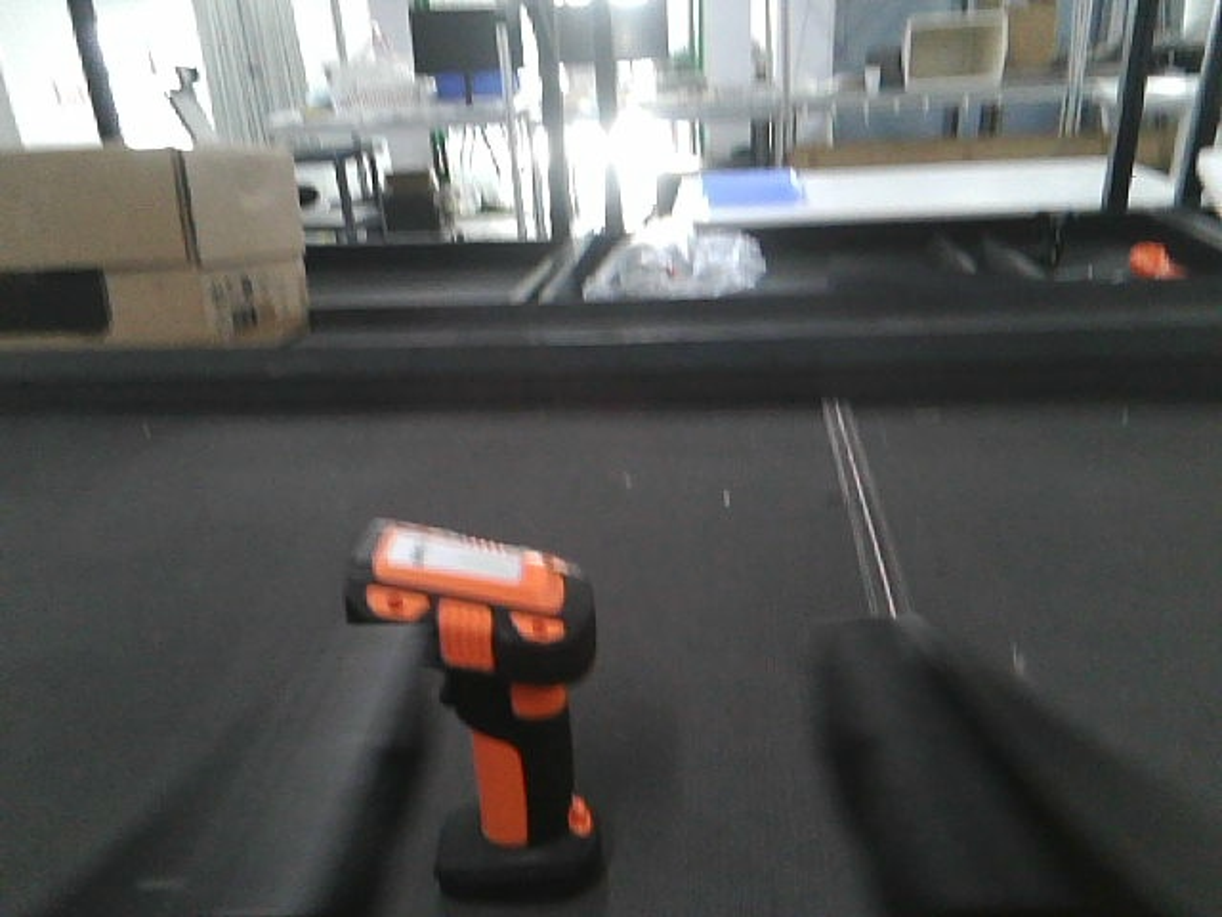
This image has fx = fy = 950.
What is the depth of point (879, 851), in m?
0.09
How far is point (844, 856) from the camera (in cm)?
46.5
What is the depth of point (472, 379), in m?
1.03
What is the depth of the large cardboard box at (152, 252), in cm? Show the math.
Real size ≈ 21.4 cm
Opposite edges: (152, 152), (153, 345)
Size in pixels = sqrt((153 - 152)^2 + (345 - 152)^2) = 193 px
Depth = focal length * real size / size in pixels = 950 * 21.4 / 193 = 105.3 cm
